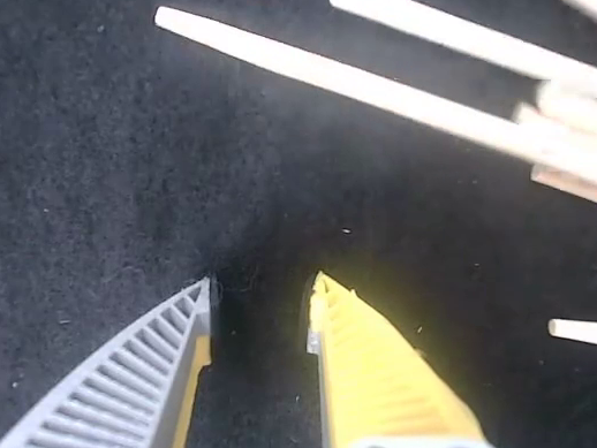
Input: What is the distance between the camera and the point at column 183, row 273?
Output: 10.1 centimetres
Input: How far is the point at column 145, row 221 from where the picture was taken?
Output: 9.8 centimetres
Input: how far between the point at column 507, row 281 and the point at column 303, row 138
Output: 4.7 centimetres
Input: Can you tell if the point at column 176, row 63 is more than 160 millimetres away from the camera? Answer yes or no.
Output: no
